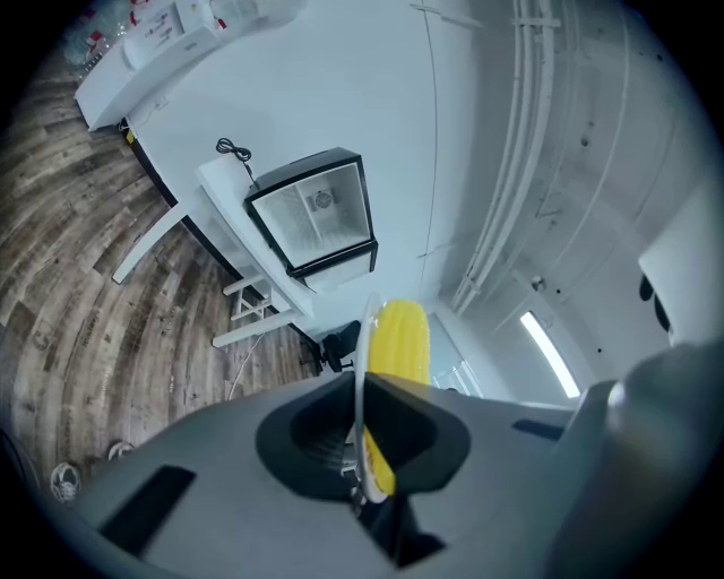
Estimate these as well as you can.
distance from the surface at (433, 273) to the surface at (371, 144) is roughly 6.9 feet
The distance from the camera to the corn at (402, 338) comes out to 0.4 feet.
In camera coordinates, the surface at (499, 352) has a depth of 8.1 feet.
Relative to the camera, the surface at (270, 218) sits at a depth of 2.2 feet.
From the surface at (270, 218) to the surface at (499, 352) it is 12.0 feet.
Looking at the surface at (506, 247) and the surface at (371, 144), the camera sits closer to the surface at (371, 144).
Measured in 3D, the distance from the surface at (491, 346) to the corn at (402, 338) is 11.5 feet.
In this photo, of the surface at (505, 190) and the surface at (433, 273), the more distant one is the surface at (433, 273).
